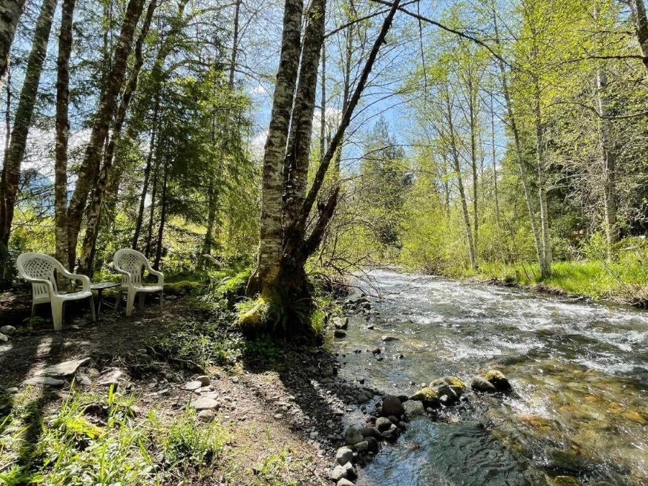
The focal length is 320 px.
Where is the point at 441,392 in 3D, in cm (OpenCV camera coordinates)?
(141, 176, 378)

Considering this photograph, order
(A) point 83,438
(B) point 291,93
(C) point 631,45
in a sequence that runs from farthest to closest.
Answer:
(C) point 631,45 → (B) point 291,93 → (A) point 83,438

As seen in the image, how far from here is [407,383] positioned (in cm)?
419

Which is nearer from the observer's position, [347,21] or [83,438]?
[83,438]

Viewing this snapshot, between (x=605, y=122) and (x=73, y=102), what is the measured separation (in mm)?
16278

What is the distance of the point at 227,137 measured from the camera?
10.2m

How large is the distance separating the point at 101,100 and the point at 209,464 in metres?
7.79

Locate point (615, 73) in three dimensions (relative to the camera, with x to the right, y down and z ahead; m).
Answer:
(10.36, -6.00, 10.54)

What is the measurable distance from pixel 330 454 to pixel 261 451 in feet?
1.92

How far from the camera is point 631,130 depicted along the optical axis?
1115cm

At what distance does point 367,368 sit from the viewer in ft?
15.4

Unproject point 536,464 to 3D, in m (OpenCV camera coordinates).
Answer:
(1.79, 1.85, 2.63)

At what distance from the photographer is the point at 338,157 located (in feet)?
30.0

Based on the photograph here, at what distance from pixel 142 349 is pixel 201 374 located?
0.84m

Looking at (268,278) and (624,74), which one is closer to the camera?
(268,278)

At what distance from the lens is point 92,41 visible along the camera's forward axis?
27.2 ft

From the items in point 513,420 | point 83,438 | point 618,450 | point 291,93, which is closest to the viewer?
point 83,438

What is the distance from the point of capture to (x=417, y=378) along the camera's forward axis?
4.33m

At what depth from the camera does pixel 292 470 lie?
7.88 ft

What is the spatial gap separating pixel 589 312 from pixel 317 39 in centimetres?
827

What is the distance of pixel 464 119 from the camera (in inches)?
615

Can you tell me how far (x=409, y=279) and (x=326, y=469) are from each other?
13.4 m

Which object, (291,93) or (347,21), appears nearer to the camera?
(291,93)
